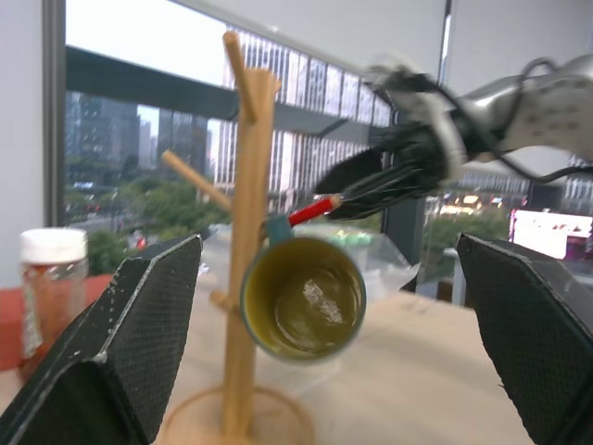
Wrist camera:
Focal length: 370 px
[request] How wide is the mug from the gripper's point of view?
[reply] Around 0.082 metres
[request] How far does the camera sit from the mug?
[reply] Around 0.267 metres
